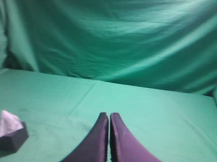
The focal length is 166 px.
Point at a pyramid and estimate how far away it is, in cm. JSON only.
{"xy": [9, 122], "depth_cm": 45.4}
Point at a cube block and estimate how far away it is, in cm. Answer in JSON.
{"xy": [14, 140], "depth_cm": 45.4}
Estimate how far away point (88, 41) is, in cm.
82.2
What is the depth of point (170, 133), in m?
0.510
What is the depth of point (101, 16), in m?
0.748
